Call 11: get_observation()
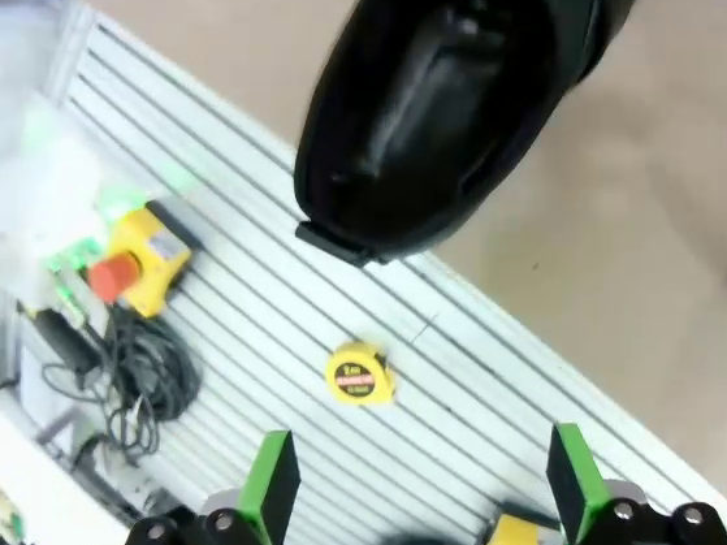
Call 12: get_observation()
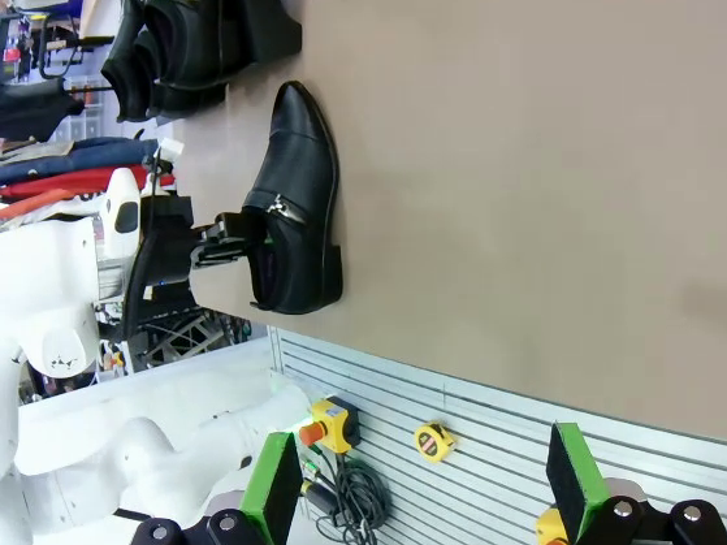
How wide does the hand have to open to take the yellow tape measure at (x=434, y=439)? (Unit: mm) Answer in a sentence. Edge to edge, the yellow tape measure at (x=434, y=439) spans 61mm.
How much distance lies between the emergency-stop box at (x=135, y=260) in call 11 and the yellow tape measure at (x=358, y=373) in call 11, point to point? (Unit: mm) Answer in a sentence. The real-world distance between the emergency-stop box at (x=135, y=260) in call 11 and the yellow tape measure at (x=358, y=373) in call 11 is approximately 236mm.
